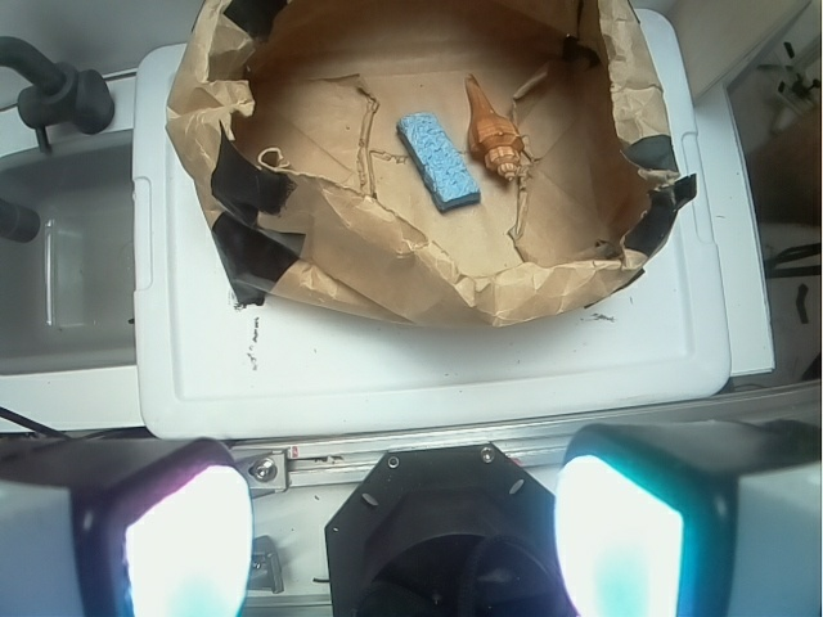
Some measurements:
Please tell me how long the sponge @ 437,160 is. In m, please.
0.074
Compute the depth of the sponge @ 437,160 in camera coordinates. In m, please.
0.290
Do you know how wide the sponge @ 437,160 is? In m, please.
0.030
